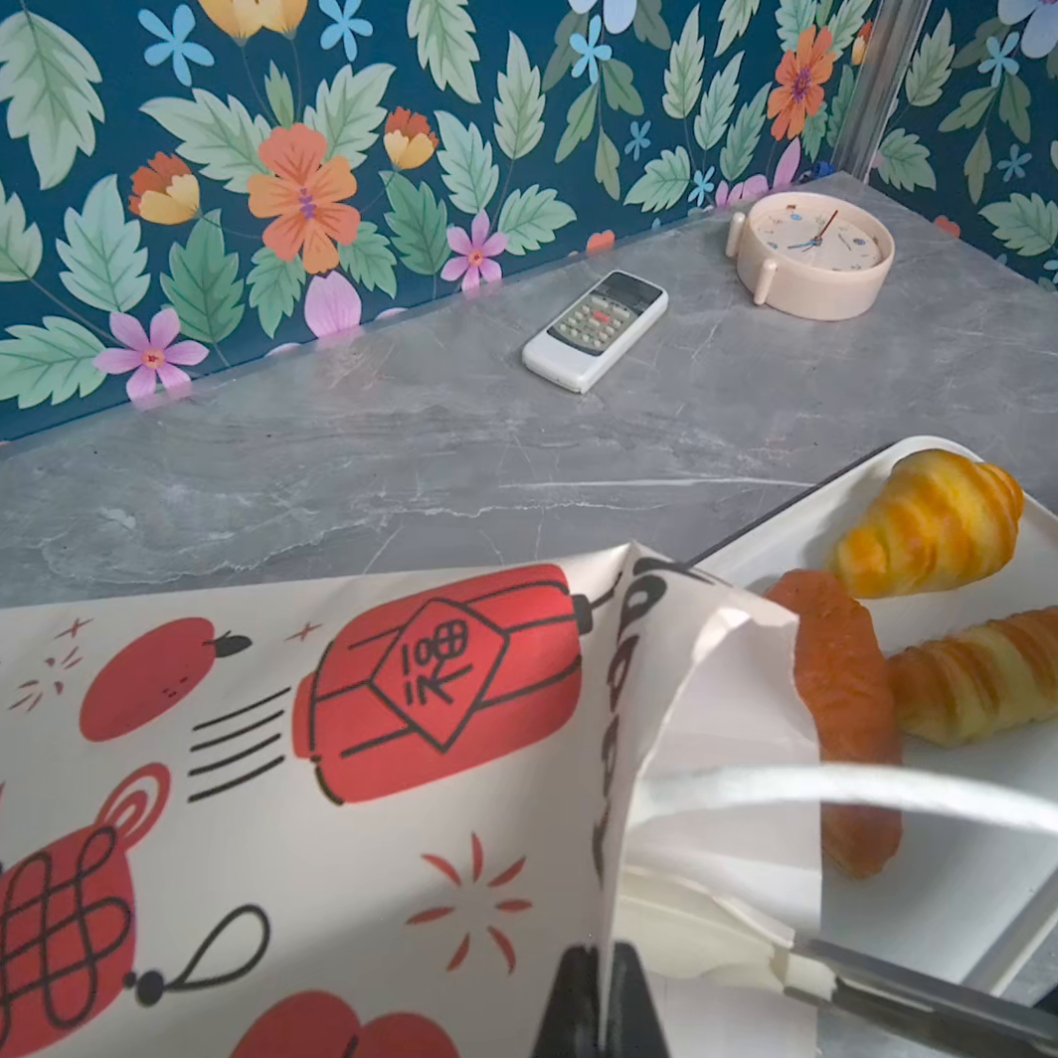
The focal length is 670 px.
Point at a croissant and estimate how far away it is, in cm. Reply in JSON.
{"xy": [929, 529], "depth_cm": 36.0}
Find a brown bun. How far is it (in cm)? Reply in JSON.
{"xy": [839, 703], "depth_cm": 29.3}
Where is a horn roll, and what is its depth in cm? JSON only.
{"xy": [988, 673], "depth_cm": 32.2}
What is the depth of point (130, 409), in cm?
42.4
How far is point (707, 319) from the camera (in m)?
0.532
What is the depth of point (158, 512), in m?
0.375
